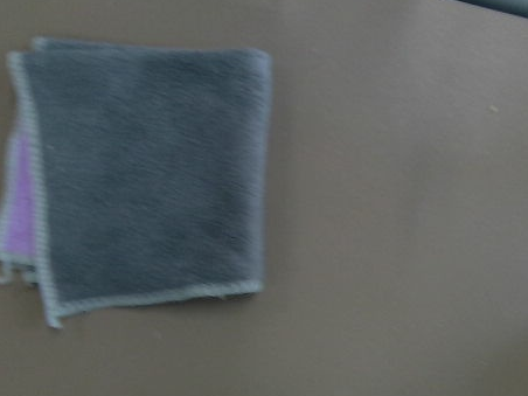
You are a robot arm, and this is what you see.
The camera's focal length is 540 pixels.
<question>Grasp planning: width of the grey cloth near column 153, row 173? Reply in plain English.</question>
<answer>That'd be about 12.9 cm.</answer>
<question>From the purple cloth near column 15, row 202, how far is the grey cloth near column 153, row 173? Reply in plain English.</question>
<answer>Approximately 7.0 cm.</answer>
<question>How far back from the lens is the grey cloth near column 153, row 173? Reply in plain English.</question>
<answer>Its depth is about 26.8 cm.</answer>
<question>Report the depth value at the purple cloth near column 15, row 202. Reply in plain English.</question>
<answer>26.8 cm, roughly.</answer>
